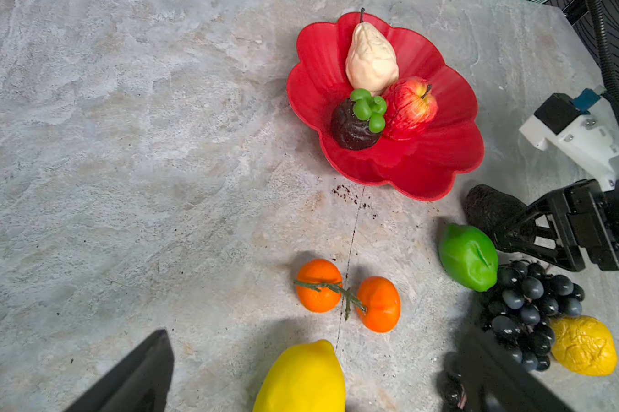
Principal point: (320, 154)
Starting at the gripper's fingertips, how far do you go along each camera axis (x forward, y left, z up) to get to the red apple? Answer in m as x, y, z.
[0.250, -0.109, 0.112]
